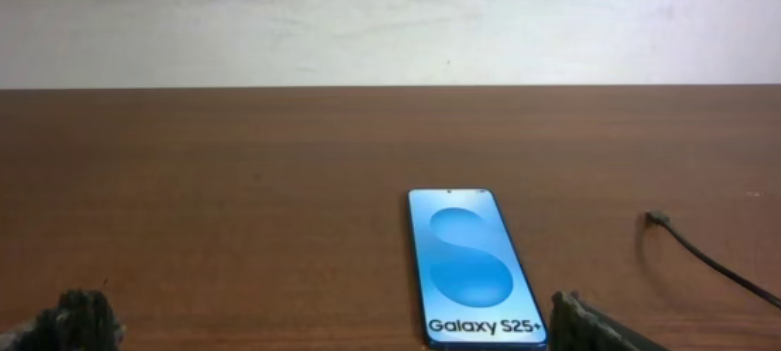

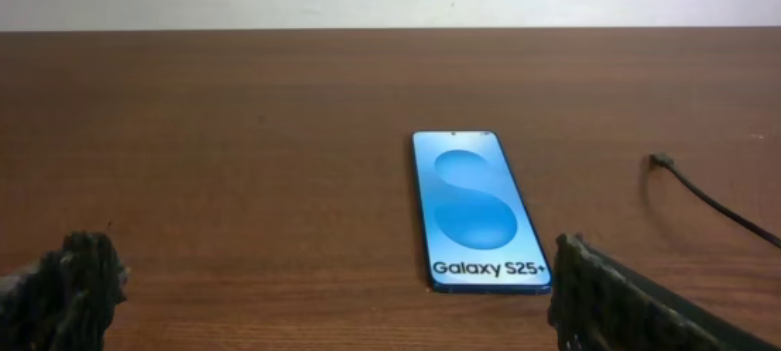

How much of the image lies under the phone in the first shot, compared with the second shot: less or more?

Less

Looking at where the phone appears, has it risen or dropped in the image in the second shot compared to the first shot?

Risen

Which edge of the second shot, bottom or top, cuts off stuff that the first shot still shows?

Top

